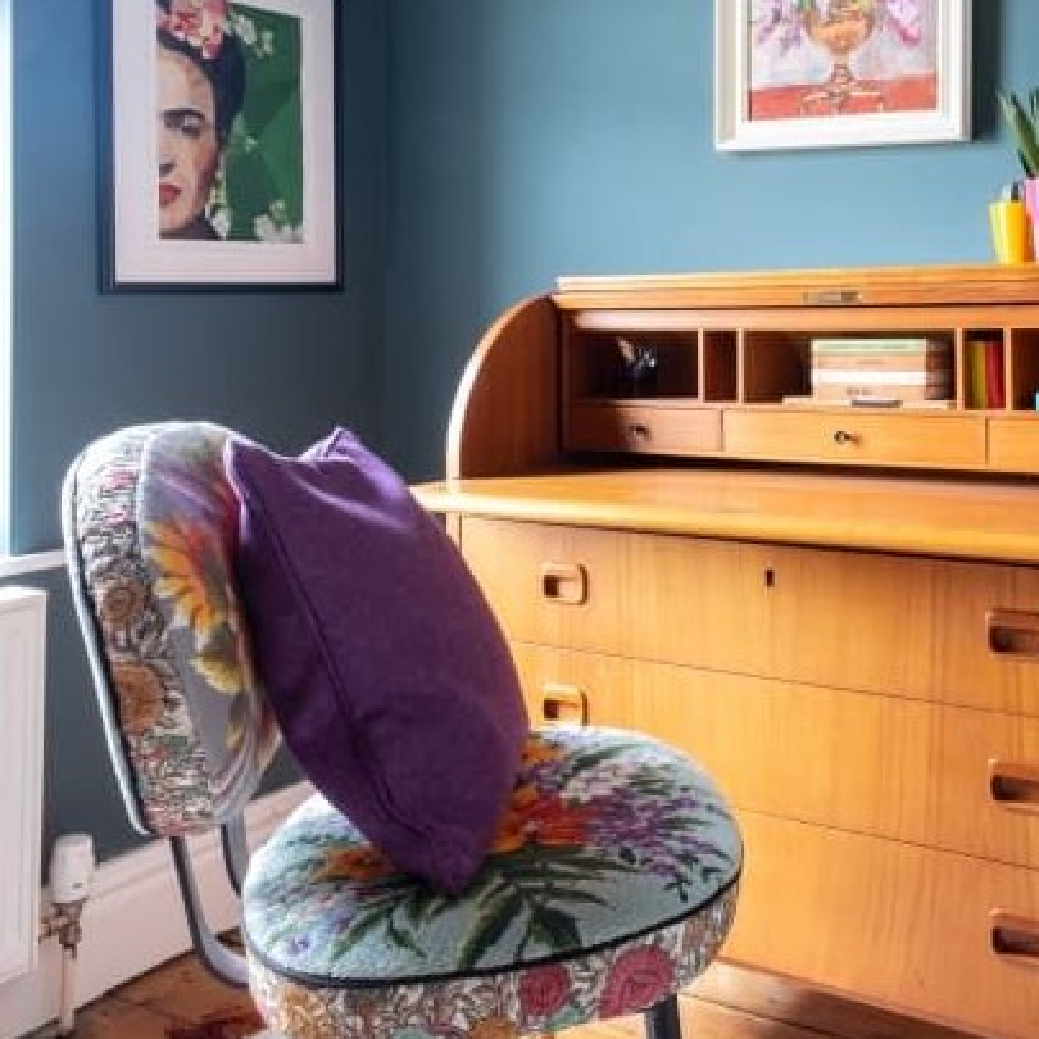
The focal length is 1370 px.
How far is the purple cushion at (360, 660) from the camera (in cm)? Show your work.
Edges: (305, 451), (466, 886)
Actual size ≈ 37.3 cm
Size in the image = √((466 − 305)² + (886 − 451)²) = 464 px
Depth = focal length × actual size ÷ size in the image = 1370 × 37.3 ÷ 464 = 110.1 cm
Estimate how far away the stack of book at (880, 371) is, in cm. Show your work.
Edges: (809, 371), (952, 371)
Actual size ≈ 19.5 cm
Size in the image = 952 − 809 = 143 px
Depth = focal length × actual size ÷ size in the image = 1370 × 19.5 ÷ 143 = 186.8 cm
